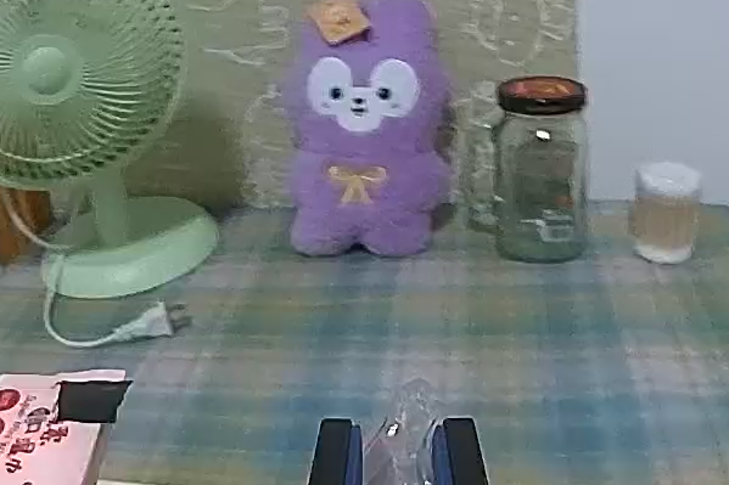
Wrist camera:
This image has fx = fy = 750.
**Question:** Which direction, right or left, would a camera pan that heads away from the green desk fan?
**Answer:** Right.

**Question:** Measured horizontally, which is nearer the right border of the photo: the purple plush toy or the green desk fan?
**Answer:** The purple plush toy.

